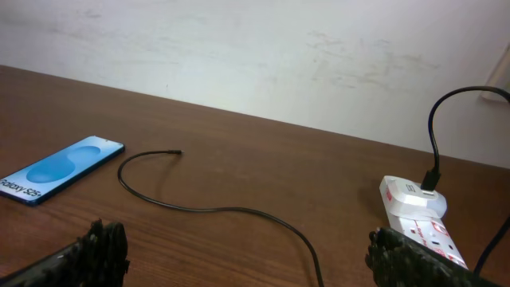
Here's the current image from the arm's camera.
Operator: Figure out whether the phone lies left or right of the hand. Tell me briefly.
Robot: With respect to the fingers, the phone is located on the left.
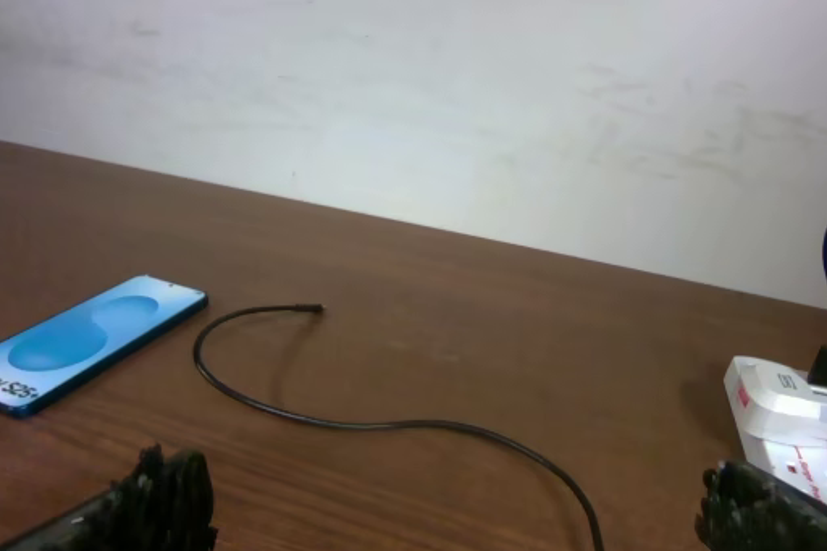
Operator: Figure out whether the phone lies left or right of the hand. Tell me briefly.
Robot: With respect to the fingers, the phone is located on the left.
